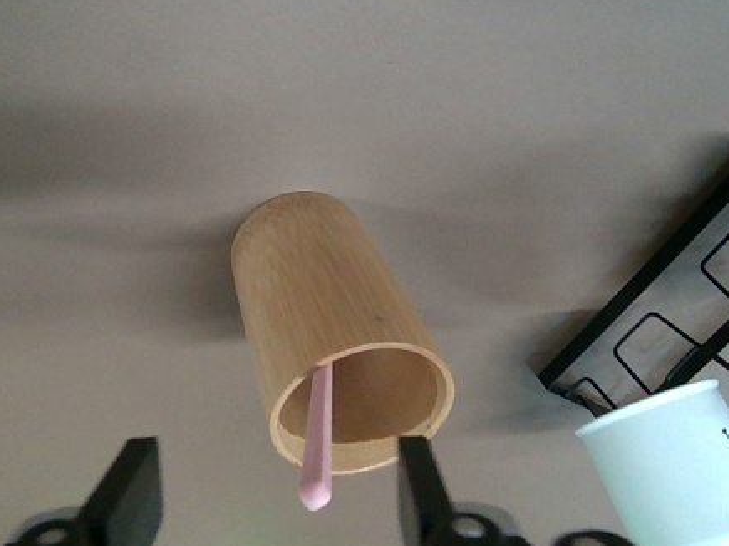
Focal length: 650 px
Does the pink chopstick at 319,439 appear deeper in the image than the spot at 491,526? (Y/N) Y.
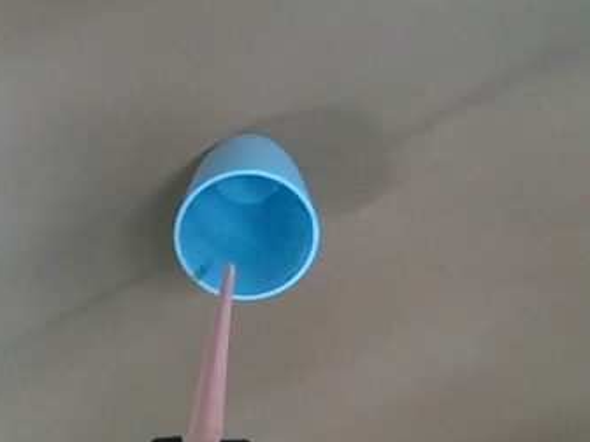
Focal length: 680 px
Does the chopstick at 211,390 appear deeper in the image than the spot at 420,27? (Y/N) N.
